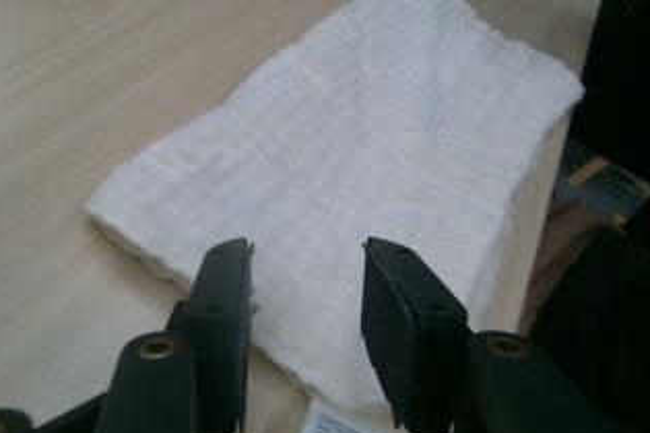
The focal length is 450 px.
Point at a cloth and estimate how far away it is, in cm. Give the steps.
Position in the image: (374, 139)
Endpoints: (245, 81), (495, 274)
Apparent size = √((495 - 245)² + (274 - 81)²) = 316 px
Actual size ≈ 13.8 cm
Distance from the camera = focal length × actual size / apparent size = 450 × 13.8 / 316 = 19.7 cm
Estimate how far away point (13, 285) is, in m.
0.138
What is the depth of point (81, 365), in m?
0.131
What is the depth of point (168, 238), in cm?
15.3
